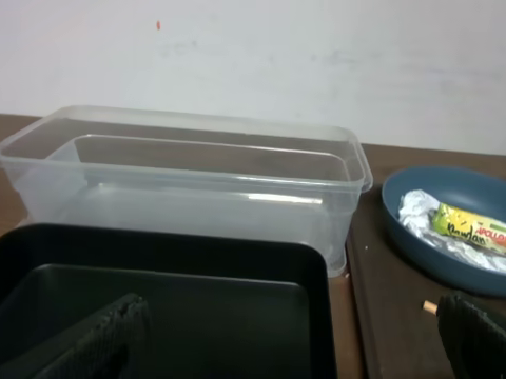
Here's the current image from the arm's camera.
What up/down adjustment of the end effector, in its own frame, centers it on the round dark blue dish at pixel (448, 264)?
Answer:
Down by 12.1 centimetres
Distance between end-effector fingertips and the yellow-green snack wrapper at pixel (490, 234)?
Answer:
34.3 centimetres
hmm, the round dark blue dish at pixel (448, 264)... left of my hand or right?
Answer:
Right
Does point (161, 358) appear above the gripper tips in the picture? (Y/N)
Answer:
N
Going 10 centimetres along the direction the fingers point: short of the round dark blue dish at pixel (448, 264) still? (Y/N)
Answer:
Y
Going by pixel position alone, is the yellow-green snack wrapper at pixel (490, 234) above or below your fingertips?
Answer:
Above
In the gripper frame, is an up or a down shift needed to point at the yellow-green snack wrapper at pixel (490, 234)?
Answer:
Down
